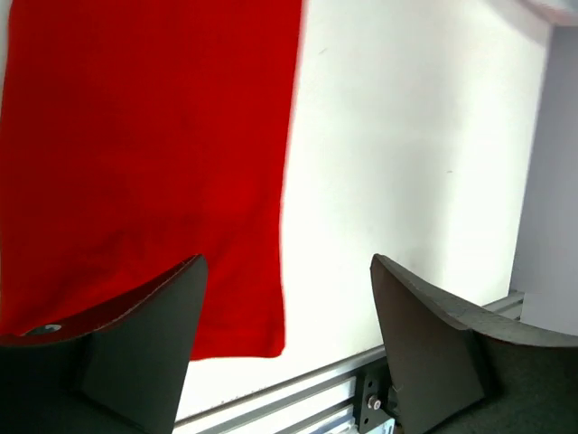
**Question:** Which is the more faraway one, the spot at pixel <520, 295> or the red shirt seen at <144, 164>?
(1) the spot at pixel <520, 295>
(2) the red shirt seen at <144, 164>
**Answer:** 1

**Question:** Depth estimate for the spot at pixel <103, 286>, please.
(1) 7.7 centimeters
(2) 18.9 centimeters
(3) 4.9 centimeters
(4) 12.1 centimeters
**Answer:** 2

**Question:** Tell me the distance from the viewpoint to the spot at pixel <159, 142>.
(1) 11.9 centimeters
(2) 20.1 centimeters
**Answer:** 2

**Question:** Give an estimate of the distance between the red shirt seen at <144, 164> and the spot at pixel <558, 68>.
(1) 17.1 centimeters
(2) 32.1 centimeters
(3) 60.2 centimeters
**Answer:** 3

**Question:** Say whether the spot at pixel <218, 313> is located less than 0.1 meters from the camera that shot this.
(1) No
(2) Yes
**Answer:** 1

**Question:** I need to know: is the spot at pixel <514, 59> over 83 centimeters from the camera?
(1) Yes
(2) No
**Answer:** 2

